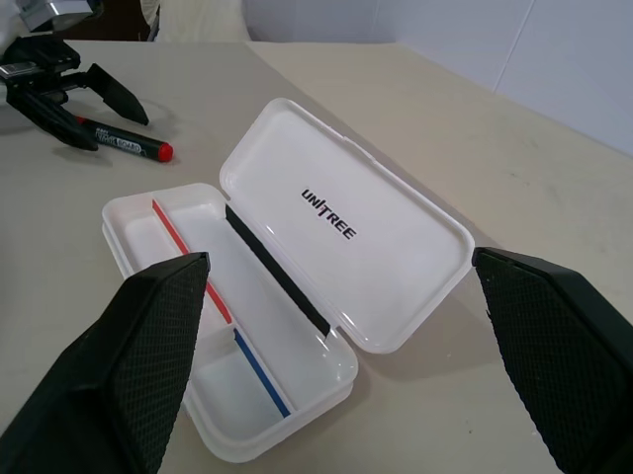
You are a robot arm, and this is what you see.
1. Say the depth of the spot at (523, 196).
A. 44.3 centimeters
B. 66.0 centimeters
A
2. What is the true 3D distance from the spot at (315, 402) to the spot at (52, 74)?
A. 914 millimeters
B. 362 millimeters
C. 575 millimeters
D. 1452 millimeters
B
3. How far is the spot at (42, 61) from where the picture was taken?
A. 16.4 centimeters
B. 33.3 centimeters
B
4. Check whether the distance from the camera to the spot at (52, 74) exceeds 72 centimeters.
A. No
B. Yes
A
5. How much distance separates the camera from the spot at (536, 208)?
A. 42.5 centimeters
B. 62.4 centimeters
A
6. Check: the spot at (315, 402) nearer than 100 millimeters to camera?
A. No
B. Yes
A
